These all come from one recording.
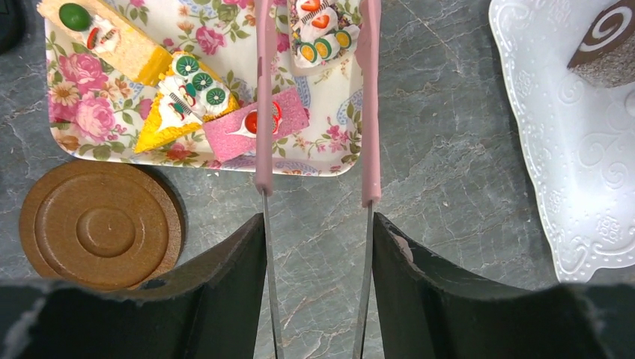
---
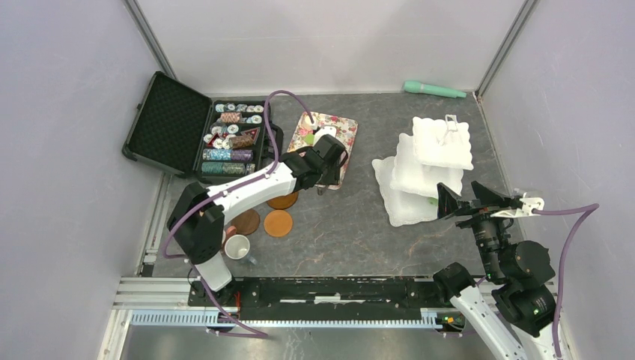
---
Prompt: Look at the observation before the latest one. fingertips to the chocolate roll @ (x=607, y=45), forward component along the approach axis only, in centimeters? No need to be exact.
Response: ~14 centimetres

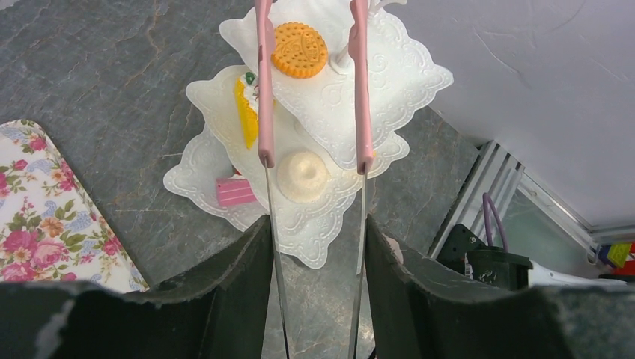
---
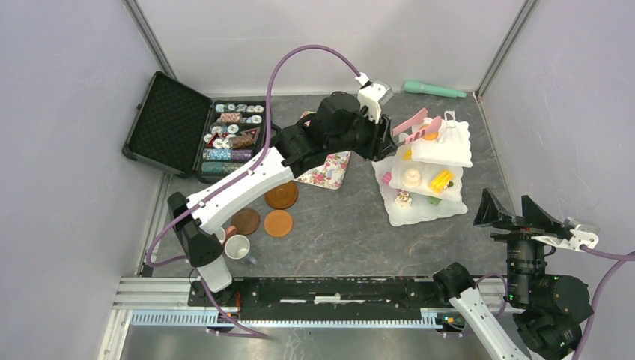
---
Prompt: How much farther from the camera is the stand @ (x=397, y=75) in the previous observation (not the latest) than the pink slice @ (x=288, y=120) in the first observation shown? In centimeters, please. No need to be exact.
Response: 7 centimetres

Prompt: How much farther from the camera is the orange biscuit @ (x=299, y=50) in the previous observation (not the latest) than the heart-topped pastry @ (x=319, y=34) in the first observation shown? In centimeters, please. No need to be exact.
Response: 5 centimetres

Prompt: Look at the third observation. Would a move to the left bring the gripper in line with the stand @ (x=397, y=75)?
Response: nope

